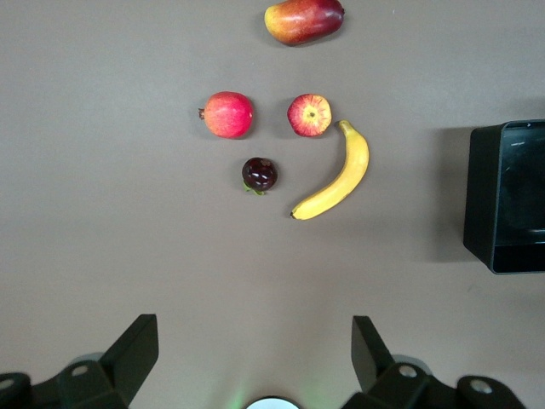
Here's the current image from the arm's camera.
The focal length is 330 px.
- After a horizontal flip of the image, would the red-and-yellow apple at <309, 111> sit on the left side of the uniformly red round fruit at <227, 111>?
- Yes
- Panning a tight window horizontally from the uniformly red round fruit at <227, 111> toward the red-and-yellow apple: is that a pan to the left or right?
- Right
